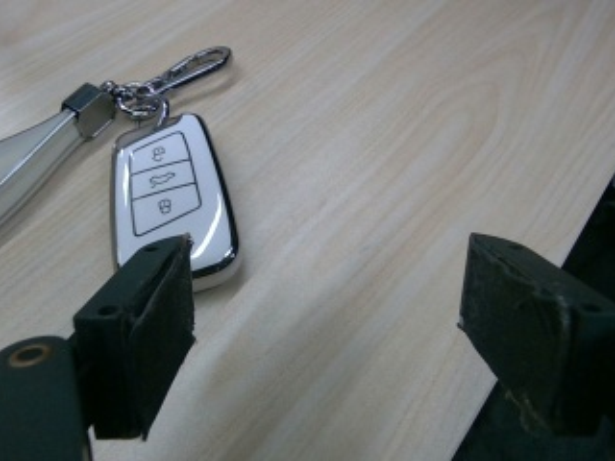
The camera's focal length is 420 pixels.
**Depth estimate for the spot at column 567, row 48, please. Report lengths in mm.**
Roughly 215 mm from the viewpoint.

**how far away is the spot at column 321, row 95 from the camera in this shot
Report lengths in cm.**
Roughly 18.6 cm.

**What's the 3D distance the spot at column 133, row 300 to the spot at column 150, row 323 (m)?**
I'd say 0.005 m.

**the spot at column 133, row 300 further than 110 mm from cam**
No.

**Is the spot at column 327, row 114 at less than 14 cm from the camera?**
No.

